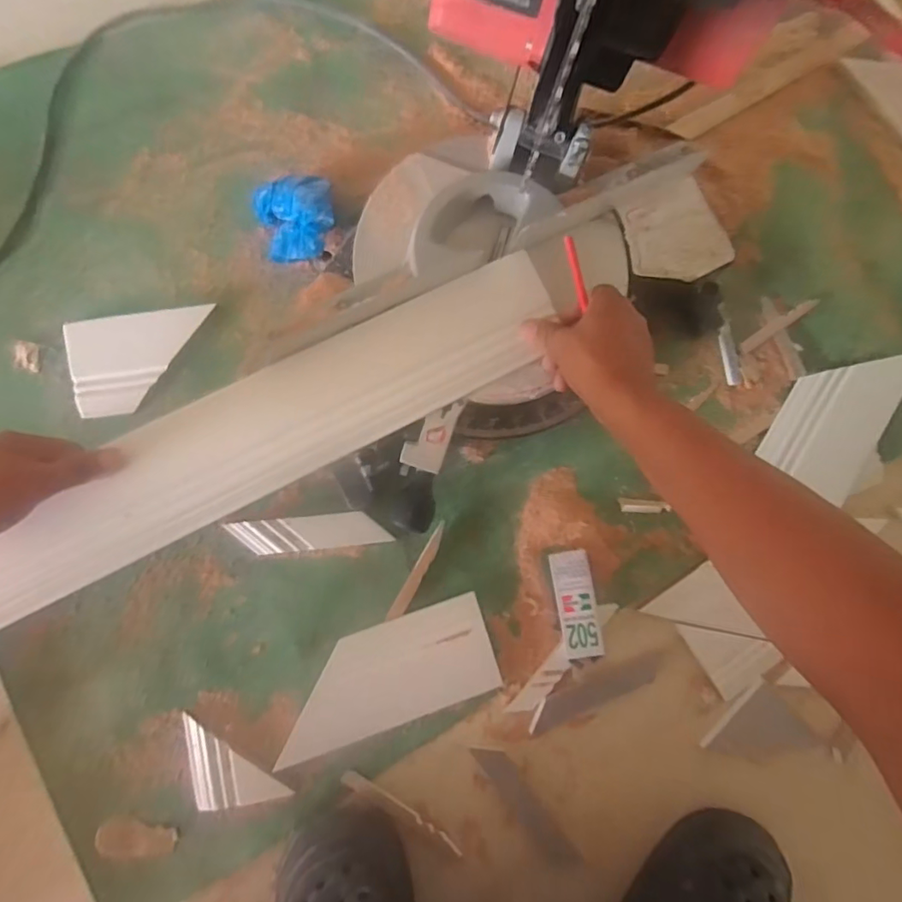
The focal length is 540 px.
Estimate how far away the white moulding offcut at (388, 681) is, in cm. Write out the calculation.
Edges: (274, 767), (501, 679)
Real size ≈ 24.3 cm
Size in the image = √((501 - 274)² + (767 - 679)²) = 243 px
Distance = focal length · real size / size in the image = 540 · 24.3 / 243 = 54.0 cm
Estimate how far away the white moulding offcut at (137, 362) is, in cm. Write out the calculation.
Edges: (62, 330), (214, 308)
Real size ≈ 15.7 cm
Size in the image = √((214 - 62)² + (330 - 308)²) = 154 px
Distance = focal length · real size / size in the image = 540 · 15.7 / 154 = 55.1 cm
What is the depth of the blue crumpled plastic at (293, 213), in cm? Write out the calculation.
Edges: (293, 175), (293, 263)
Real size ≈ 9.0 cm
Size in the image = 263 - 175 = 88 px
Distance = focal length · real size / size in the image = 540 · 9.0 / 88 = 55.2 cm
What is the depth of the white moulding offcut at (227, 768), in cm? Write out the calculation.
Edges: (182, 713), (294, 794)
Real size ≈ 13.4 cm
Size in the image = √((294 - 182)² + (794 - 713)²) = 138 px
Distance = focal length · real size / size in the image = 540 · 13.4 / 138 = 52.4 cm
